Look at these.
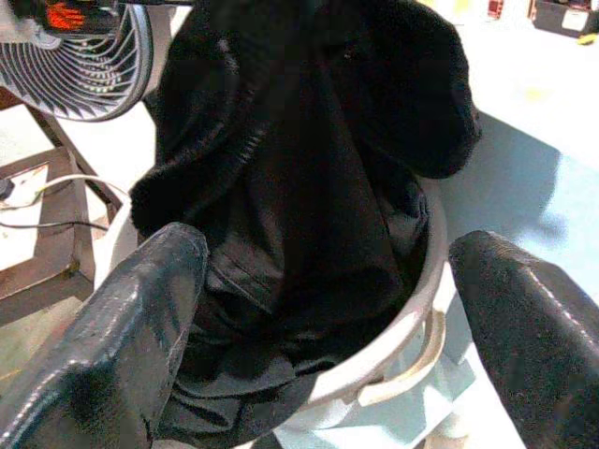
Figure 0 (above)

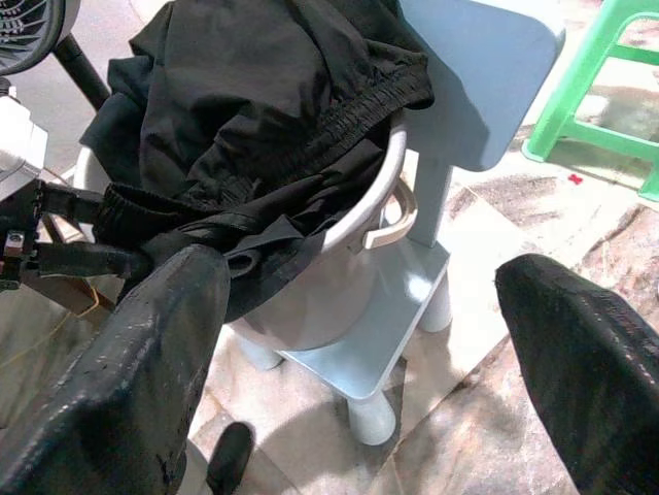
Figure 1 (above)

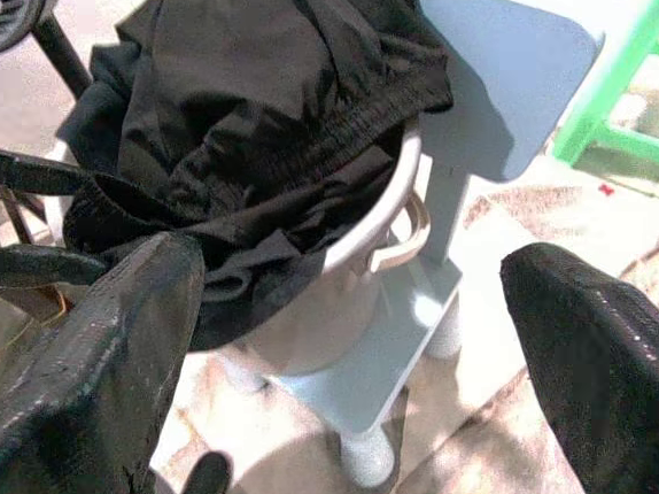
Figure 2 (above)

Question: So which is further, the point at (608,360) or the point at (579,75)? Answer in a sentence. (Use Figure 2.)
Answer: The point at (579,75) is further away.

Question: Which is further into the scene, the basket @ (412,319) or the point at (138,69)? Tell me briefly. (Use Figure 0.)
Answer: The point at (138,69).

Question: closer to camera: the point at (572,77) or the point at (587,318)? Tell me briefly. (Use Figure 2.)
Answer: The point at (587,318), it seems.

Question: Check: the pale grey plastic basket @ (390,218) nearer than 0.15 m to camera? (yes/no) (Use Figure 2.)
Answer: No.

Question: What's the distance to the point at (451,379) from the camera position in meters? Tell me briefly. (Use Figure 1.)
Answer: Roughly 0.793 m from the viewpoint.

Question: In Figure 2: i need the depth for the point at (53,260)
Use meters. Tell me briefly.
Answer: 0.267 m from the camera.

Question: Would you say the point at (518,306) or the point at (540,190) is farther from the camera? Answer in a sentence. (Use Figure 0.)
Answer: The point at (540,190) is more distant.

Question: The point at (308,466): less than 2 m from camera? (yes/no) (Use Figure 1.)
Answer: Yes.

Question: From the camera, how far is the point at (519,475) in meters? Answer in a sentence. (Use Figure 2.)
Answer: I'd estimate 0.734 m.

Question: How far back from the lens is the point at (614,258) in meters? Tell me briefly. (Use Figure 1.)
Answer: Around 0.872 m.

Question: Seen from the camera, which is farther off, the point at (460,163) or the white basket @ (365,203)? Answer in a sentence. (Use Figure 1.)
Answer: The point at (460,163) is the farther one.

